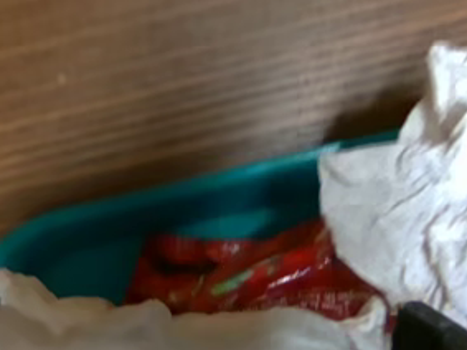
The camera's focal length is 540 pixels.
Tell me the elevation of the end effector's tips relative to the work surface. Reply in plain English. The tool tip's height over the work surface is 2.8 inches.
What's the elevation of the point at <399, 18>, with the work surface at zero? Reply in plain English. Relative to the work surface, the height of the point at <399, 18> is 0.0 inches.
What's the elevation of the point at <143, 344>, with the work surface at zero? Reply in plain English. Measured up from the work surface, the point at <143, 344> is at 1.9 inches.
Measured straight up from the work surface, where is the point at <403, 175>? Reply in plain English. Relative to the work surface, the height of the point at <403, 175> is 2.0 inches.
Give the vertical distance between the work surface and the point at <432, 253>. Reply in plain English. The point at <432, 253> is 2.1 inches above the work surface.
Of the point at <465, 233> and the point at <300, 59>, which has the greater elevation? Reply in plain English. Of the point at <465, 233> and the point at <300, 59>, the point at <465, 233> is higher.
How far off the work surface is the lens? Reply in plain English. The camera is 6.6 inches above the work surface.
